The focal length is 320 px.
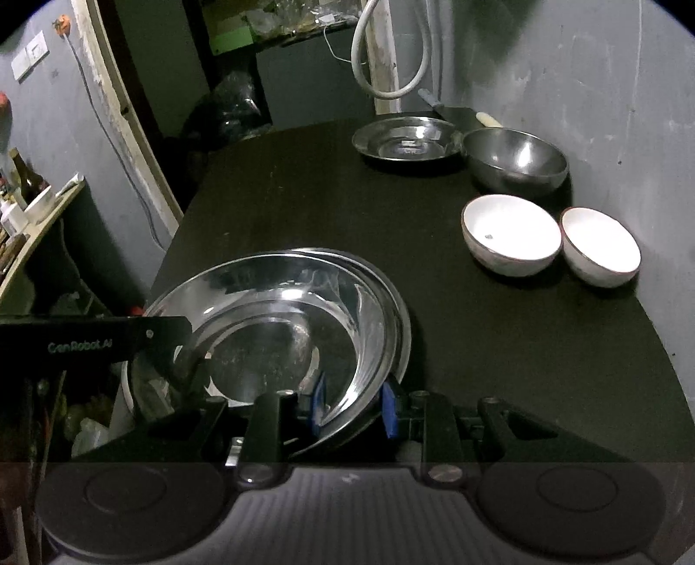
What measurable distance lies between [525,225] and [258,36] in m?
1.93

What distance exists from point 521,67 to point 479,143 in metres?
0.15

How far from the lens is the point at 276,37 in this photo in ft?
4.46

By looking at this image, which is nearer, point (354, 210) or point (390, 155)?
point (354, 210)

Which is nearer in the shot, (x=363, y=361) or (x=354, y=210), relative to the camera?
(x=363, y=361)

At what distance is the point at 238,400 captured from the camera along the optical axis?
0.18m

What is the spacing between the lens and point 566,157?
0.29 m

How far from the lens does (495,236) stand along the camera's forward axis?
261 mm

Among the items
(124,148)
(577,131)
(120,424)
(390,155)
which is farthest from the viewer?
(124,148)

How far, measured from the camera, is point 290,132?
1.699 ft

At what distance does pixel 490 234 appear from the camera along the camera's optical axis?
0.858ft

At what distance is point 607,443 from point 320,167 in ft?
1.43

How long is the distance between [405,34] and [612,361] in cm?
78.3

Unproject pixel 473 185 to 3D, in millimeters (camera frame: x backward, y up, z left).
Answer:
(-339, 133, -140)

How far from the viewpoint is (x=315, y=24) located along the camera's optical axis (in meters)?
0.90

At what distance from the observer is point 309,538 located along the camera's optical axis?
0.04 meters

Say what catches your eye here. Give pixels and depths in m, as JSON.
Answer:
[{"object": "shallow steel dish", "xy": [406, 139], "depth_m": 0.428}, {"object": "deep steel bowl", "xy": [515, 159], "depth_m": 0.322}, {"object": "black desk", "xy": [521, 348], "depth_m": 0.207}, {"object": "plates", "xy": [278, 330], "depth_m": 0.215}, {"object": "bench", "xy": [500, 348], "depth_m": 0.211}]

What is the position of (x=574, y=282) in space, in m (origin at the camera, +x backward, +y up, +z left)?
(-0.235, 0.016, -0.195)
